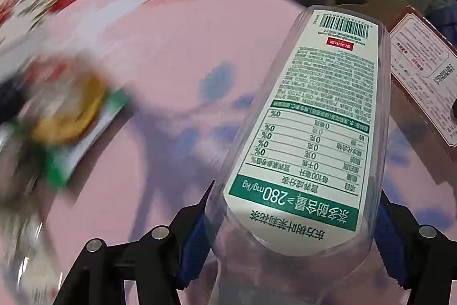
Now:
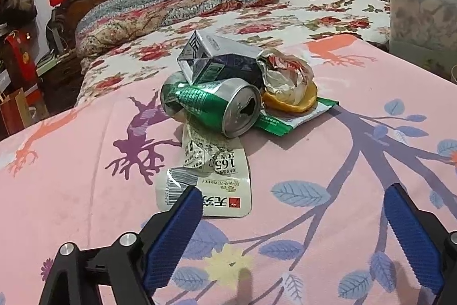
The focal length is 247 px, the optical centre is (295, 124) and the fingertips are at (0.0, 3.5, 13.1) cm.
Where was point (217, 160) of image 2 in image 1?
[20, 241]
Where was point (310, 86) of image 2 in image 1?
[88, 86]
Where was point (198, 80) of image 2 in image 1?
out of view
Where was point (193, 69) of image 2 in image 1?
out of view
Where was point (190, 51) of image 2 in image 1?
out of view
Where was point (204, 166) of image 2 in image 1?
[15, 255]
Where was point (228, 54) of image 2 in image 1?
out of view
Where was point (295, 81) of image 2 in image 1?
[63, 93]
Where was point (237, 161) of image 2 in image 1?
[35, 235]
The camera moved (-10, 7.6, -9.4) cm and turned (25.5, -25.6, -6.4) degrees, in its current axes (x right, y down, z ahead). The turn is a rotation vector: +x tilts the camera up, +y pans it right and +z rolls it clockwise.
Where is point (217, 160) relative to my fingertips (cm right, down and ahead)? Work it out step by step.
Same point in image 1: (20, 241)
Lens distortion: too large to triangulate
Estimated depth ≈ 20.5 cm
Right of the camera ≈ -6.8 cm
Down from the camera ≈ 3.1 cm
Offset = (right, down, depth) - fingertips = (-6.8, 3.1, 20.5) - (0.0, 3.5, 13.1) = (-6.8, -0.4, 7.4) cm
Between the fingers? no
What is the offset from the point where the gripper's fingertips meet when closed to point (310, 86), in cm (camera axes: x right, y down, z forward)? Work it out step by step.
Same point in image 1: (88, 86)
Lens distortion: too large to triangulate
Estimated depth ≈ 29.1 cm
Right of the camera = (x - centre x) * depth / focal length = (310 - 295) * 29.1 / 247 = 1.8 cm
Down from the camera = (y - centre y) * depth / focal length = (86 - 124) * 29.1 / 247 = -4.5 cm
Offset = (right, down, depth) - fingertips = (1.8, -4.5, 29.1) - (0.0, 3.5, 13.1) = (1.8, -8.0, 16.0) cm
Between the fingers? no
